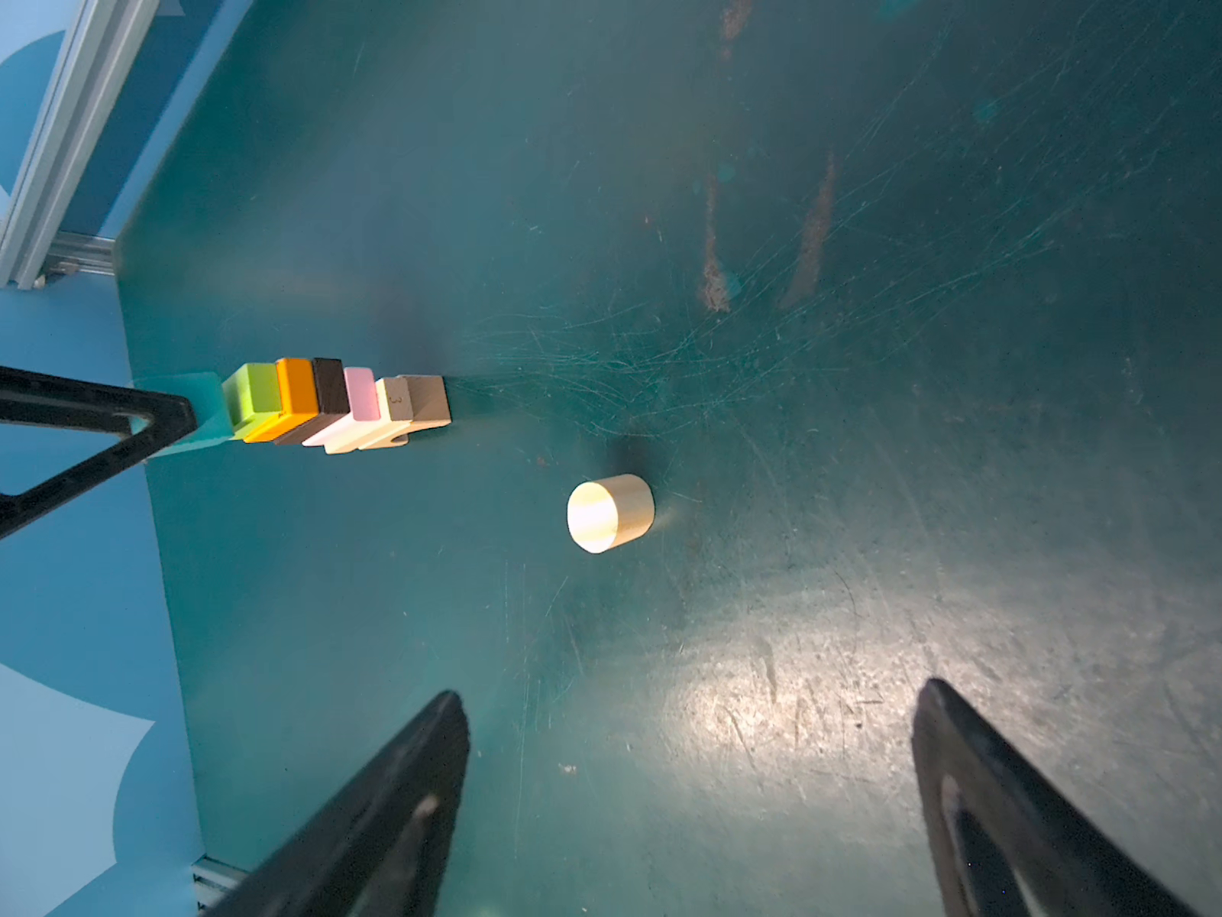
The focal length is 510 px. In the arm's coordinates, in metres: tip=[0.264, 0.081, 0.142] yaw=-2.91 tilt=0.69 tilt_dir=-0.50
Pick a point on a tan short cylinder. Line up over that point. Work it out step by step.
Tan short cylinder: pixel (608, 513)
Spot straight below the gripper: (841, 545)
Gap right in the image ≈ -0.096 m
Gap up in the image ≈ 0.008 m
Image right, in the arm's axes = (cos(yaw), sin(yaw)) = (cos(-2.91), sin(-2.91)) = (-0.973, -0.230)
Image up, in the arm's axes = (-sin(yaw), cos(yaw)) = (0.230, -0.973)
Move = gap right * image right + gap up * image up = -0.096 * (-0.973, -0.230) + 0.008 * (0.230, -0.973) = (0.095, 0.014) m
New position = tip + move = (0.264, 0.081) + (0.095, 0.014) = (0.359, 0.095) m
Distance to move = sqrt(0.095^2 + 0.014^2) = 0.096 m
Lined up to begin with (within 0.02 m)? 0.096 >= 0.02, so no
